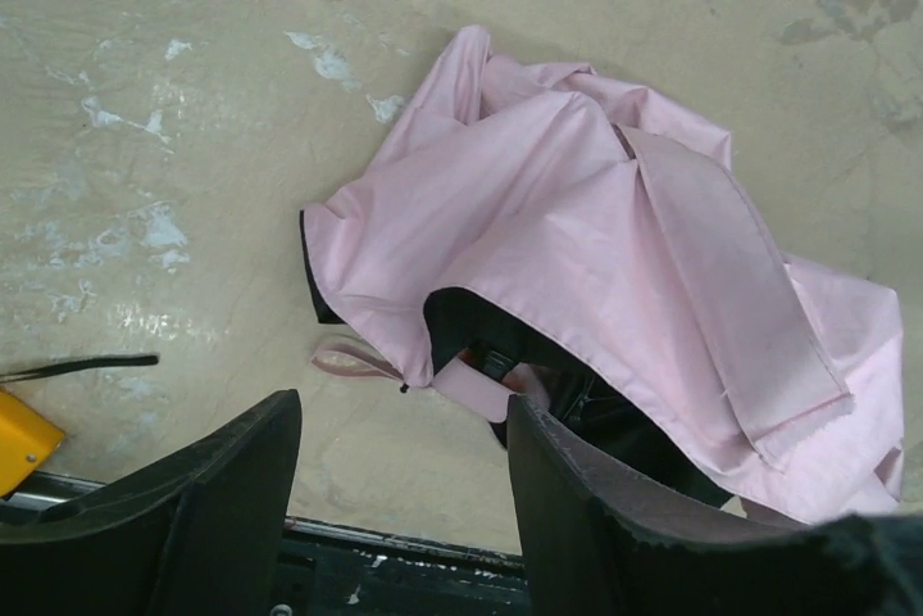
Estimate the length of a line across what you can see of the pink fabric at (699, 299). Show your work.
True size ≈ 21.9 cm
Edge pixels: (360, 179), (900, 370)
Size in pixels = √((900 − 360)² + (370 − 179)²) = 573 px
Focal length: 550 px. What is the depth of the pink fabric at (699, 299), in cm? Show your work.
Distance from the camera = focal length × true size / size in pixels = 550 × 21.9 / 573 = 21.0 cm
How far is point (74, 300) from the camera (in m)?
0.29
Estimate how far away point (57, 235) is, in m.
0.28
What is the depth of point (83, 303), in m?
0.29
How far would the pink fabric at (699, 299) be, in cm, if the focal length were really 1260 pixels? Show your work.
Distance from the camera = focal length × true size / size in pixels = 1260 × 21.9 / 573 = 48.2 cm
